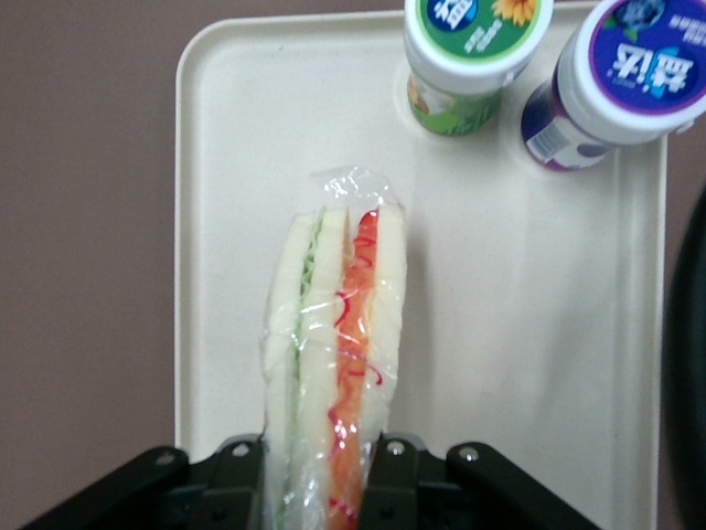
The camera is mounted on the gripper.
Depth order question: does the tray at pixel <221, 221> come after pixel <373, 258> going away from the camera? If it isn't there, say "skip". Yes.
What's the length of the vector from pixel <198, 495> to pixel <190, 335>? Answer in inches. 7.0 inches.
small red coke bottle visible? No.
Where in the image can you see the sandwich? If it isn't there, say "skip". <331, 364>
